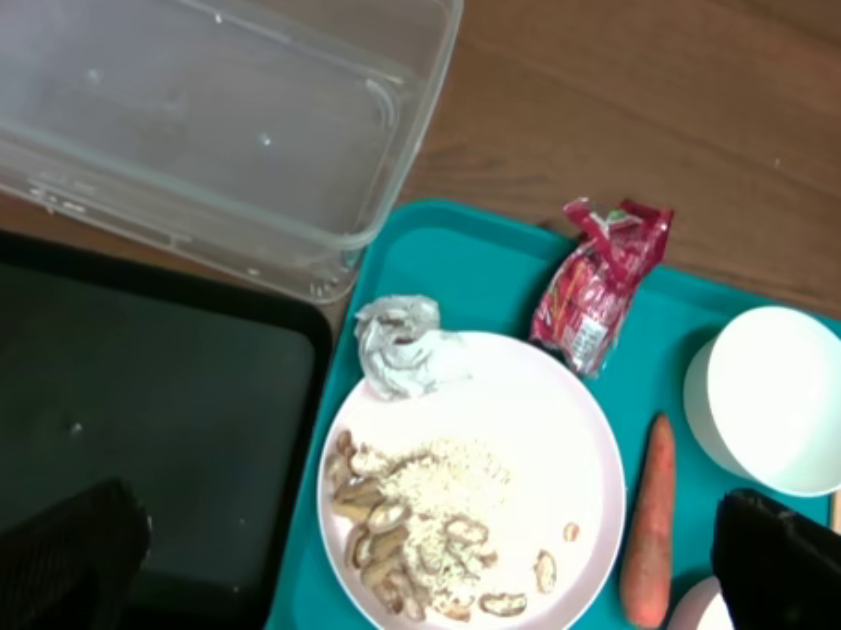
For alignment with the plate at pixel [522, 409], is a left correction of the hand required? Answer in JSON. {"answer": false}
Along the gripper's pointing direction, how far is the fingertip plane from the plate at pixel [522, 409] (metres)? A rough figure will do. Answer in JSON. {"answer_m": 0.24}
